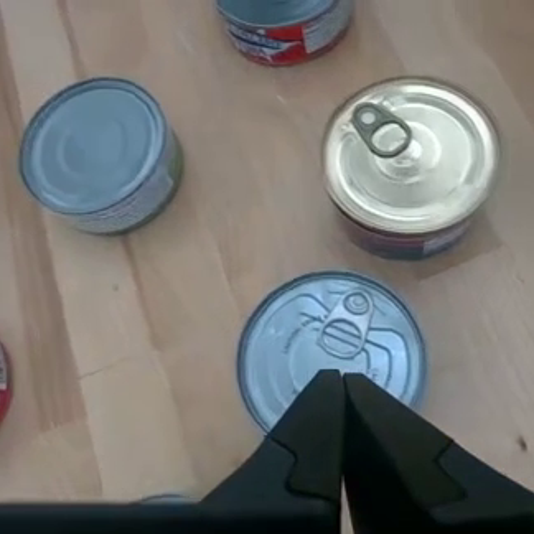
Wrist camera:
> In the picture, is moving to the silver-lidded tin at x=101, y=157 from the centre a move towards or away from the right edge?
away from
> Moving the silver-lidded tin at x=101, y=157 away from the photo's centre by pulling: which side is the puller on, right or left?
left
